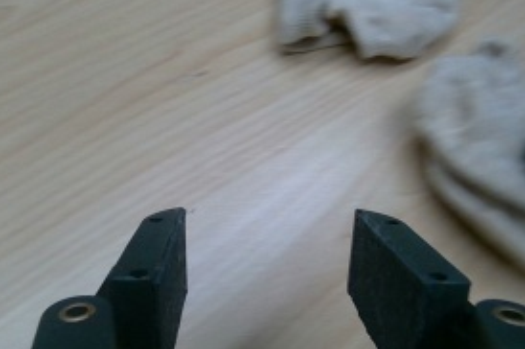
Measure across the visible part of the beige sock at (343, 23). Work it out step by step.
Actual size ≈ 9.2 cm
Opposite edges: (278, 23), (453, 23)
Size in the image = 453 − 278 = 175 px
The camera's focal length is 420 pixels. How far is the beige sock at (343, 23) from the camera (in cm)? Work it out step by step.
Distance from the camera = focal length × actual size / size in the image = 420 × 9.2 / 175 = 22.1 cm
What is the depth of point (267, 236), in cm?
15.6
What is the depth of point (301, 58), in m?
0.212
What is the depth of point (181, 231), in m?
0.096
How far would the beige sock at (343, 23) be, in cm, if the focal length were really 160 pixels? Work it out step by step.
Distance from the camera = focal length × actual size / size in the image = 160 × 9.2 / 175 = 8.4 cm
